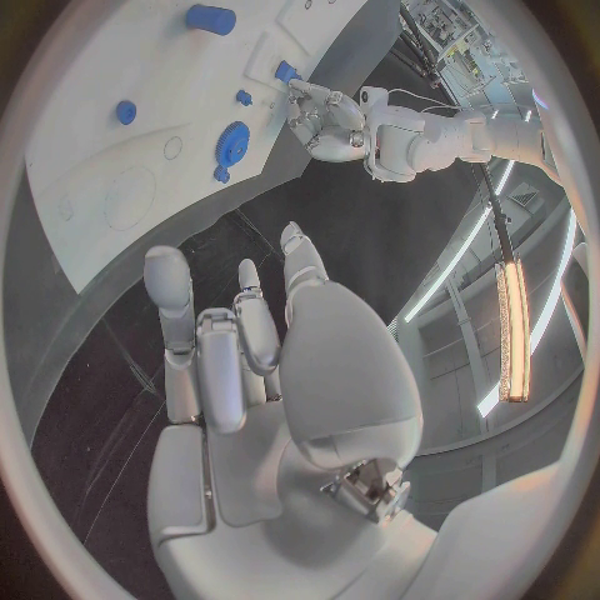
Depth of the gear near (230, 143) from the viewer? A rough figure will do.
Approx. 19 centimeters.
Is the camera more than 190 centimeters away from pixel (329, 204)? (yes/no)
No.
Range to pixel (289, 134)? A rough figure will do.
Approx. 33 centimeters.
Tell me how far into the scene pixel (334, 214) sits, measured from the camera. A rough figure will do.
Approx. 99 centimeters.
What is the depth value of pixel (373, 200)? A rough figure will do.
Approx. 93 centimeters.
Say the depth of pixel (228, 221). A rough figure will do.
Approx. 82 centimeters.
